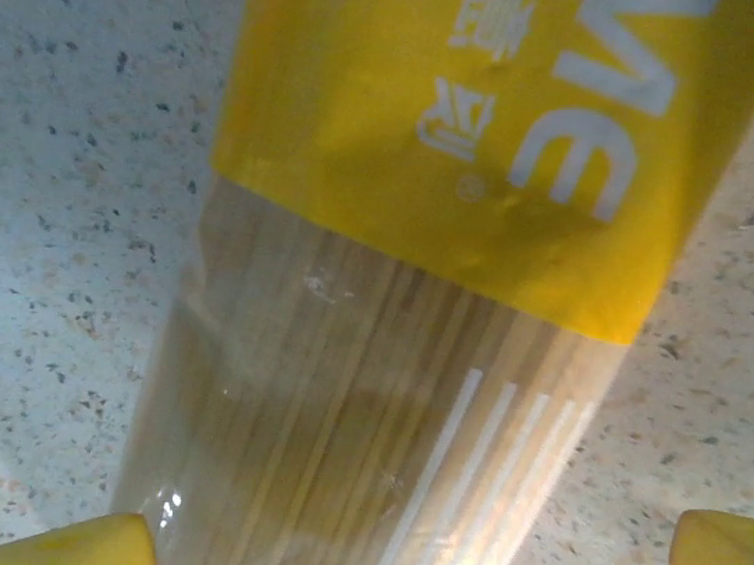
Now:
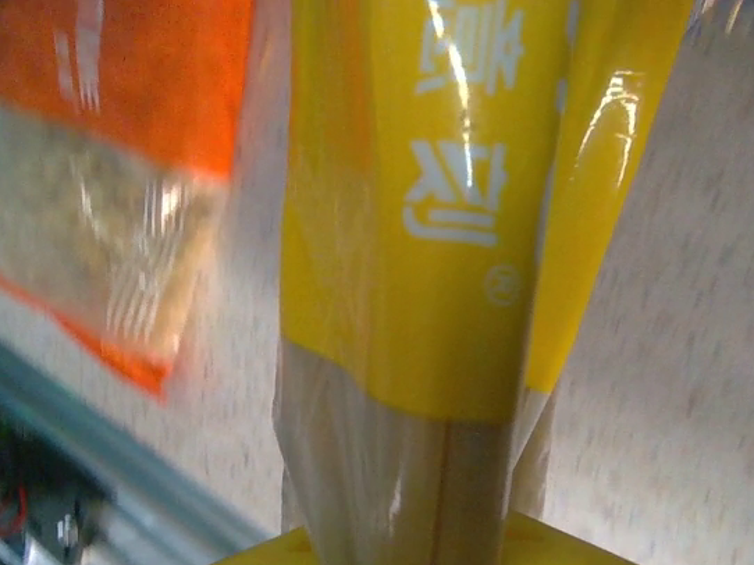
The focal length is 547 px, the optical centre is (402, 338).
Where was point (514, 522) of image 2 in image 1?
on the gripper
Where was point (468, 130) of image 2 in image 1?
moved
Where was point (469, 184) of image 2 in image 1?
moved
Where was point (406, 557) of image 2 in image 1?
moved
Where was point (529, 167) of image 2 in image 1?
moved
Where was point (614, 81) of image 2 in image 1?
moved
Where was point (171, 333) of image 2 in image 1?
out of view
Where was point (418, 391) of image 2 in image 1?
moved
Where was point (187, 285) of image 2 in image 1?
out of view
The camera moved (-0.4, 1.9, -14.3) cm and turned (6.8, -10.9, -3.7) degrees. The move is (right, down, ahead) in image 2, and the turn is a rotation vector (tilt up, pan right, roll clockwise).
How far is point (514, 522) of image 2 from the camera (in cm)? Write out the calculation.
In image 1: it moves with the camera, so can't triangulate
Depth ≈ 8.4 cm
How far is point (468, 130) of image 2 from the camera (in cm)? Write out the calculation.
In image 1: it moved, so can't triangulate
Depth ≈ 5.5 cm
